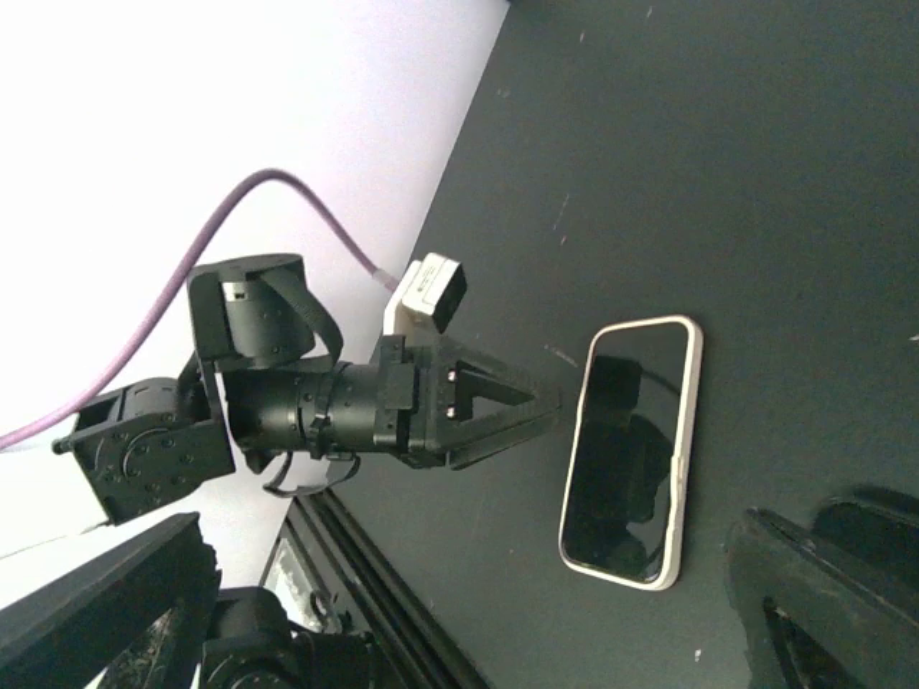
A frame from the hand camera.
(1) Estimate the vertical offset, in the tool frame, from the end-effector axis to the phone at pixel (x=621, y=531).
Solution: down: 16cm
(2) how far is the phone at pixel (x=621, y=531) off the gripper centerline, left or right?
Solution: right: 9cm
